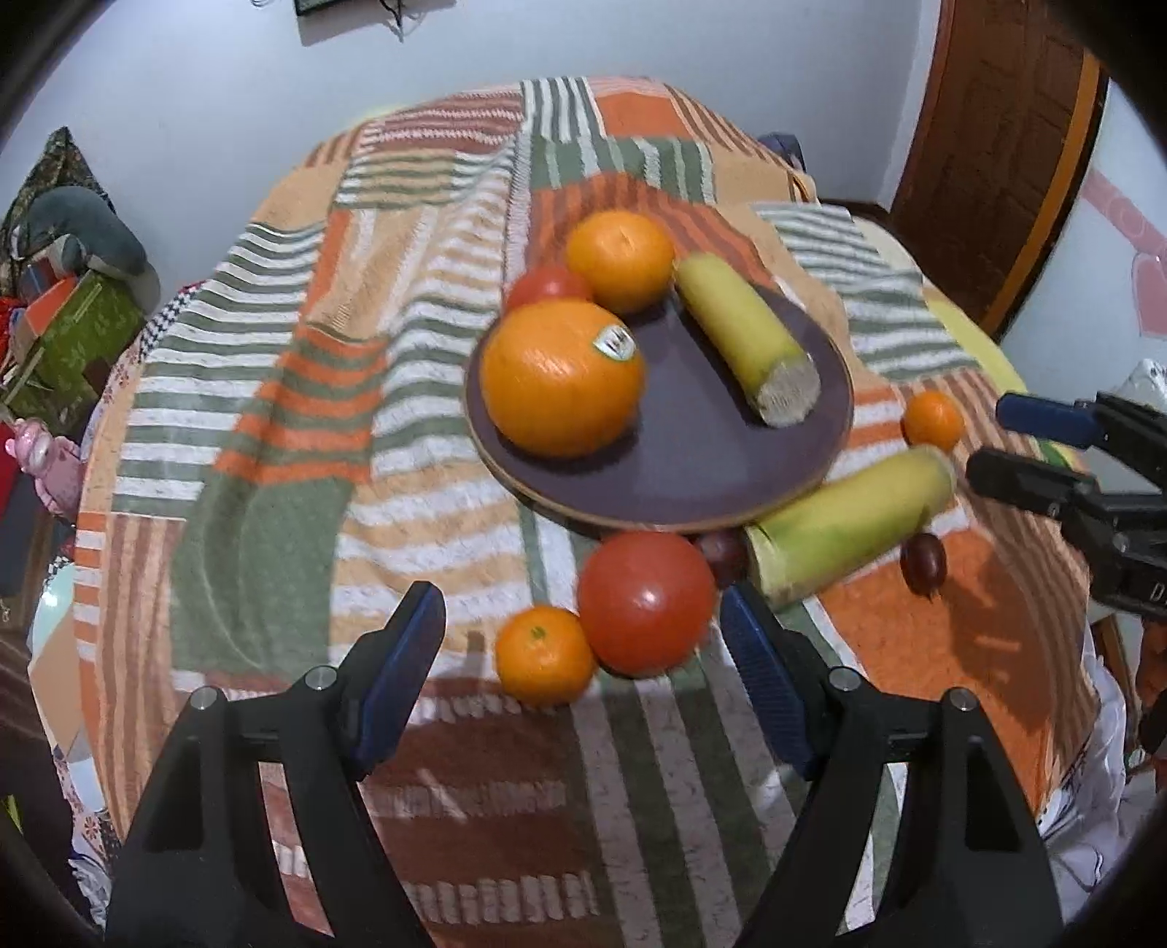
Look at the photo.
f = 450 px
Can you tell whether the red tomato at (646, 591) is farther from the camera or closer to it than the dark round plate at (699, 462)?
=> closer
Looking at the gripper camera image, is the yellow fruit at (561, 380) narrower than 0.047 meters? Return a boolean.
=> false
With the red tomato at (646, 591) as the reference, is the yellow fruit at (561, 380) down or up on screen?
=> up
